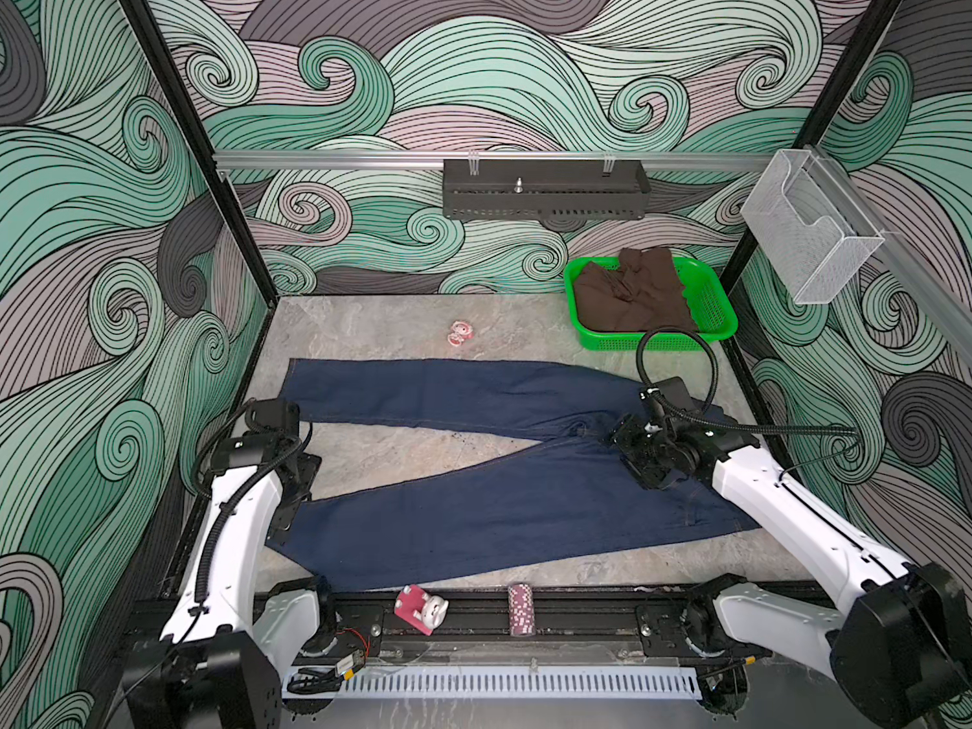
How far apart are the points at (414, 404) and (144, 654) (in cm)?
67.1
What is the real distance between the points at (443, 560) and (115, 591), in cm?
51.4
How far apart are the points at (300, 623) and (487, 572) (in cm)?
32.3
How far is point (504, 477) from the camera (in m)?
0.922
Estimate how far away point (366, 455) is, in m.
0.949
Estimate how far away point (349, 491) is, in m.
0.907
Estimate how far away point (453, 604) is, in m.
0.787
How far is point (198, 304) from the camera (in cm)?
96.8
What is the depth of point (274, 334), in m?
1.166
